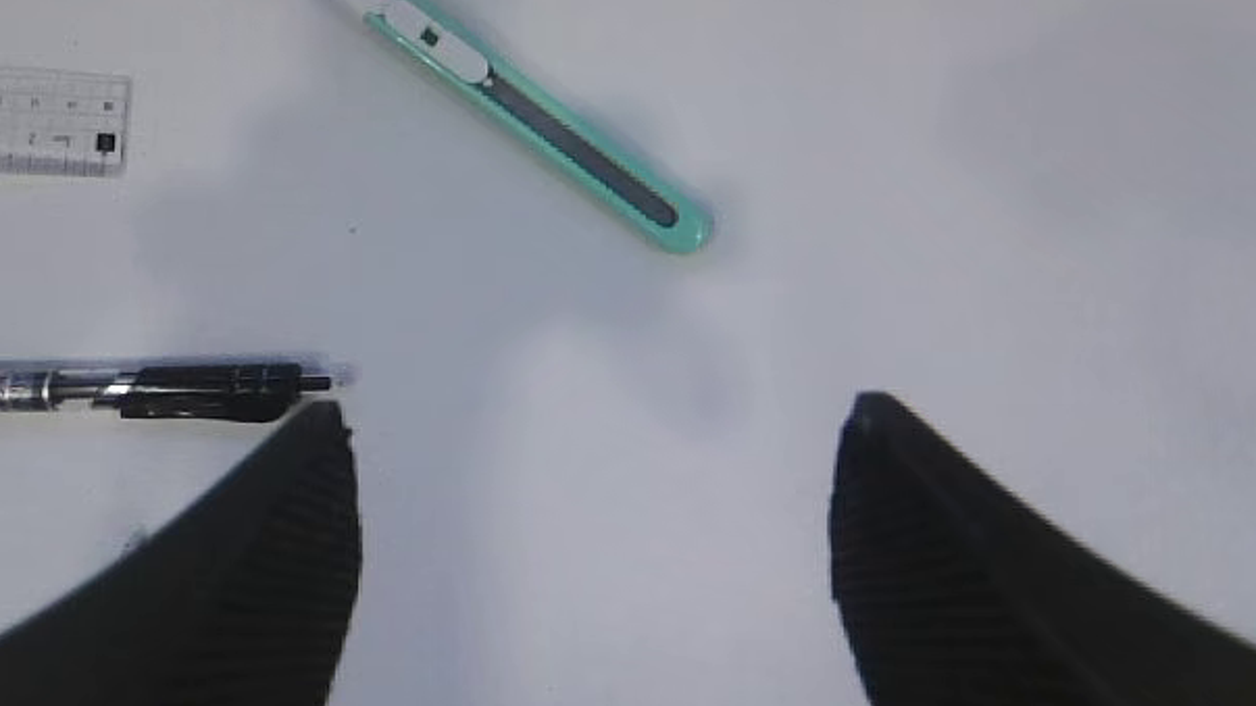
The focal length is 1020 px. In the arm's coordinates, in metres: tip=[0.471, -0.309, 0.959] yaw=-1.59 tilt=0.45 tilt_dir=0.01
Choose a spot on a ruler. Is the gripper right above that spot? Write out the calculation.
Ruler: at (28, 121)
Going straight down, the gripper lands at: (586, 316)
Offset right in the image ≈ -0.161 m
Offset up in the image ≈ 0.057 m
Image right, in the arm's axes = (cos(yaw), sin(yaw)) = (cos(-1.59), sin(-1.59)) = (-0.019, -1.000)
Image up, in the arm's axes = (-sin(yaw), cos(yaw)) = (1.000, -0.019)
Move = offset right × image right + offset up × image up = -0.161 × (-0.019, -1.000) + 0.057 × (1.000, -0.019) = (0.060, 0.160) m
Target = tip + move = (0.471, -0.309) + (0.060, 0.160) = (0.531, -0.149) m
Length of the move = √(0.060² + 0.160²) = 0.171 m
Lined up (within 0.02 m)? 0.171 ≥ 0.02, so no
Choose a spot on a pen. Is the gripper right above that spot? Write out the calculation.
Pen: at (232, 392)
Going straight down, the gripper lands at: (586, 316)
Offset right in the image ≈ -0.097 m
Offset up in the image ≈ -0.019 m
Image right, in the arm's axes = (cos(yaw), sin(yaw)) = (cos(-1.59), sin(-1.59)) = (-0.019, -1.000)
Image up, in the arm's axes = (-sin(yaw), cos(yaw)) = (1.000, -0.019)
Move = offset right × image right + offset up × image up = -0.097 × (-0.019, -1.000) + (-0.019) × (1.000, -0.019) = (-0.017, 0.097) m
Target = tip + move = (0.471, -0.309) + (-0.017, 0.097) = (0.454, -0.212) m
Length of the move = √((-0.017)² + 0.097²) = 0.098 m
Lined up (within 0.02 m)? 0.098 ≥ 0.02, so no
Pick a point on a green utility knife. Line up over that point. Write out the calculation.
Green utility knife: at (580, 148)
Going straight down, the gripper lands at: (586, 316)
Offset right in the image ≈ -0.001 m
Offset up in the image ≈ 0.048 m
Image right, in the arm's axes = (cos(yaw), sin(yaw)) = (cos(-1.59), sin(-1.59)) = (-0.019, -1.000)
Image up, in the arm's axes = (-sin(yaw), cos(yaw)) = (1.000, -0.019)
Move = offset right × image right + offset up × image up = -0.001 × (-0.019, -1.000) + 0.048 × (1.000, -0.019) = (0.048, 0.000) m
Target = tip + move = (0.471, -0.309) + (0.048, 0.000) = (0.519, -0.309) m
Length of the move = √(0.048² + 0.000²) = 0.048 m
Lined up before the move (within 0.02 m)? 0.048 ≥ 0.02, so no
